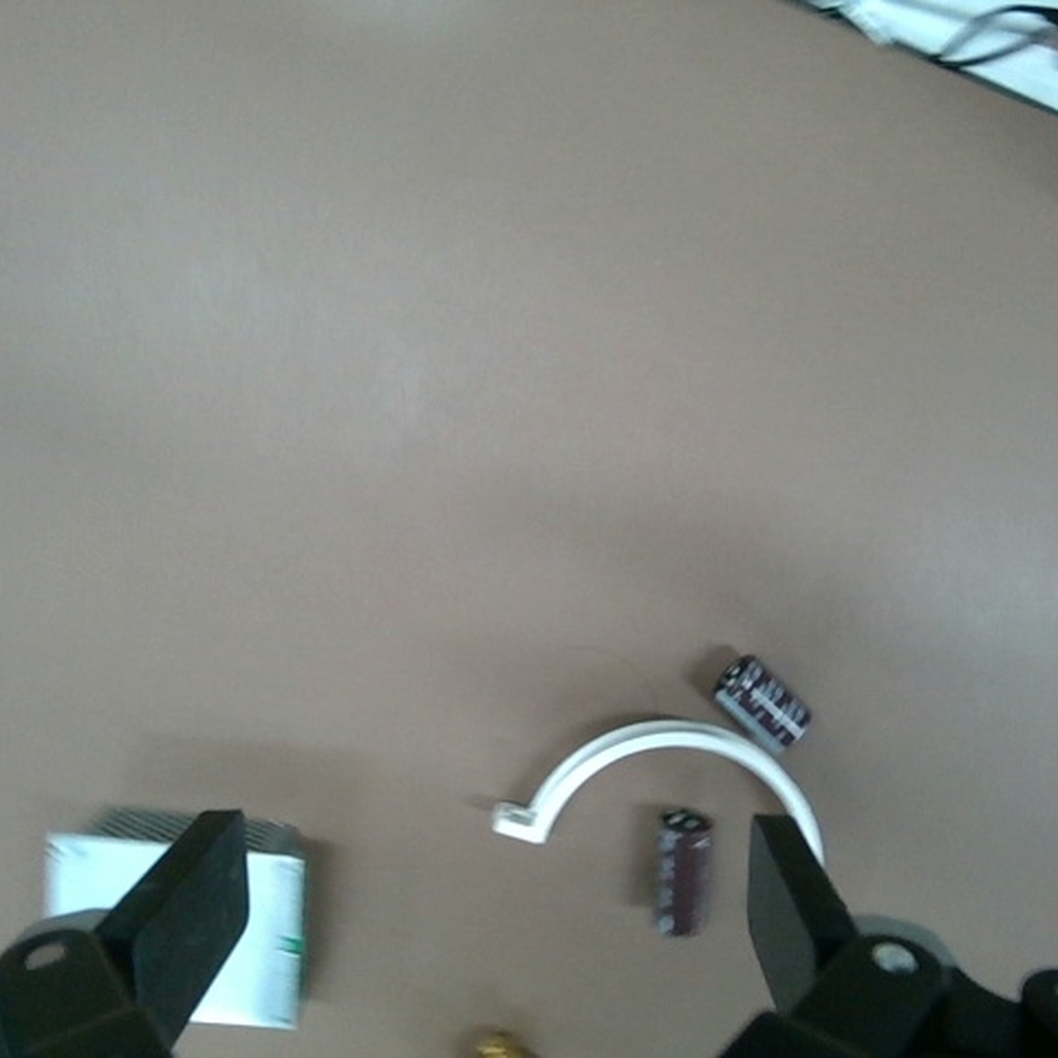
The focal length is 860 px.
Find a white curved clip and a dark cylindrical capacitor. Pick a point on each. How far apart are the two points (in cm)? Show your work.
White curved clip: pixel (516, 821), depth ≈ 47.2 cm
Dark cylindrical capacitor: pixel (684, 838), depth ≈ 46.1 cm
Gap in the image plane ≈ 9.1 cm
Depth gap = 47.2 − 46.1 = 1.1 cm
Distance = √(gap in the image plane² + depth gap²) = √(9.1² + 1.1²) = 9.2 cm
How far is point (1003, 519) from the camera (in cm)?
47.1
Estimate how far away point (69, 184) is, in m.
0.447
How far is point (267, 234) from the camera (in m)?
0.451
